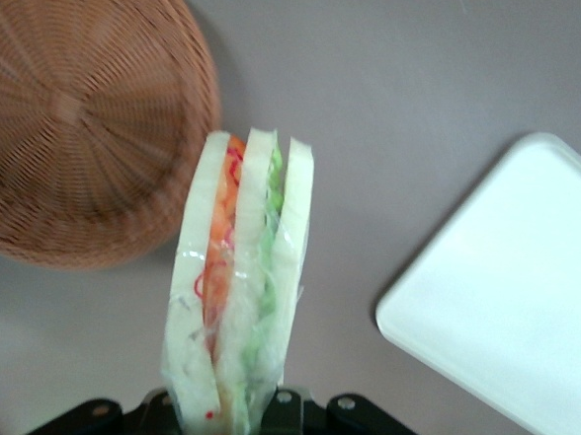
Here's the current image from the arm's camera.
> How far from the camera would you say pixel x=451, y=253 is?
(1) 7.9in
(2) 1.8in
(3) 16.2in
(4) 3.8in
(3) 16.2in
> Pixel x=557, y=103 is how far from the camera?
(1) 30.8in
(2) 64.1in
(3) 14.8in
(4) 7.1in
(3) 14.8in
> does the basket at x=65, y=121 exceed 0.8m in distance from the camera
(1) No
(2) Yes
(1) No
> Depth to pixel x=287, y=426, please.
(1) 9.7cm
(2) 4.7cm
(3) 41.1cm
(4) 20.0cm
(1) 9.7cm
